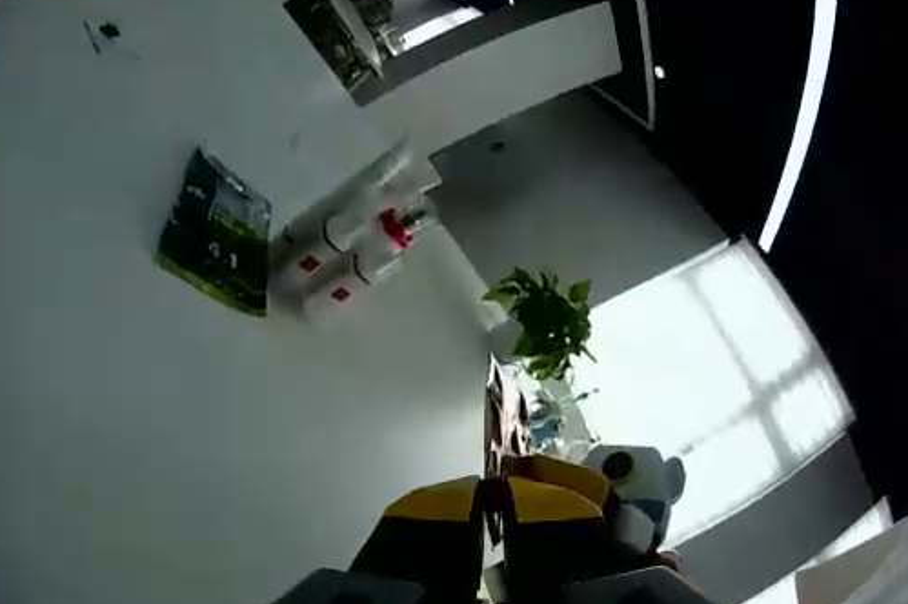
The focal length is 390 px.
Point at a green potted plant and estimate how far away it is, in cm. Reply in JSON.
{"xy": [550, 313], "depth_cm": 118.4}
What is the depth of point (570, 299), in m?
1.262
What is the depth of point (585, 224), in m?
2.937
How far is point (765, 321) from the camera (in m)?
2.246
